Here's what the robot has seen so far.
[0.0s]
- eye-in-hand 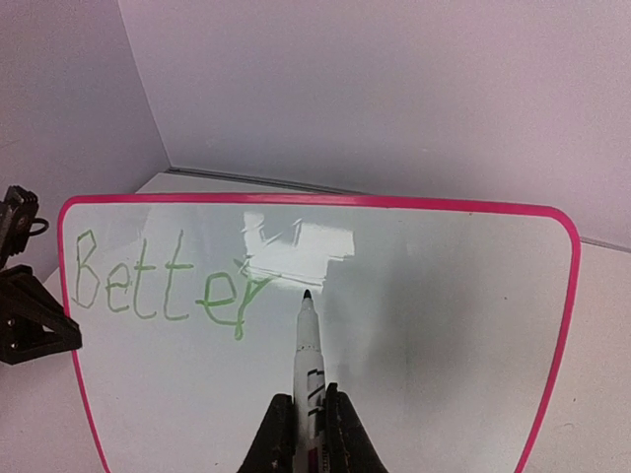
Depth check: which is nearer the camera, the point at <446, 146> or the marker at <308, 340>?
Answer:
the marker at <308, 340>
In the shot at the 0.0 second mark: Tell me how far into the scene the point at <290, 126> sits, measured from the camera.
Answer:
about 24.1 in
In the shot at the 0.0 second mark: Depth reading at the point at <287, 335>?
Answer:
about 7.7 in
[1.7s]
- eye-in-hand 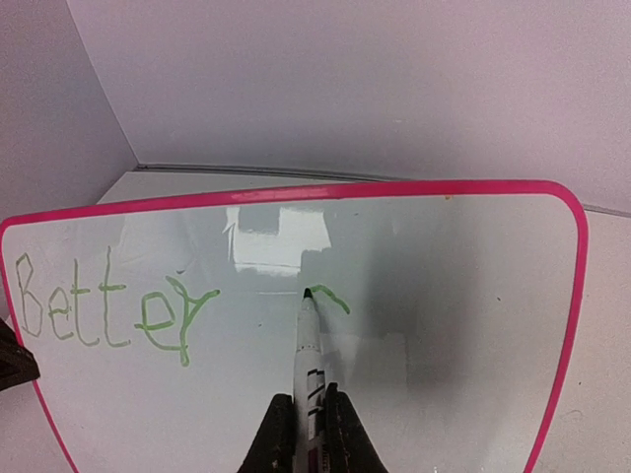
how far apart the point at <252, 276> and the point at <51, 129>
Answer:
about 26.4 in
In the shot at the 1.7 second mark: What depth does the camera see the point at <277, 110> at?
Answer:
about 21.4 in
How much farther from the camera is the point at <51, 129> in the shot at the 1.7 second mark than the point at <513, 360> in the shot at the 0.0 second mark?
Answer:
14.3 in
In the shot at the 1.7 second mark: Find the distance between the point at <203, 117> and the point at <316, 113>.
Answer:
about 9.3 in
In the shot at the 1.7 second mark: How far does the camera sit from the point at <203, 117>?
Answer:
about 24.1 in
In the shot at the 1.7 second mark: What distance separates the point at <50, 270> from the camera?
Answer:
about 6.8 in
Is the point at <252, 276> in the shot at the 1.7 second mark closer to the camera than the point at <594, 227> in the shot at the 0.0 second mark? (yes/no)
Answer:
yes
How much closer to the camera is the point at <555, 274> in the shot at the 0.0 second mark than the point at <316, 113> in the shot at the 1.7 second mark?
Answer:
14.3 in
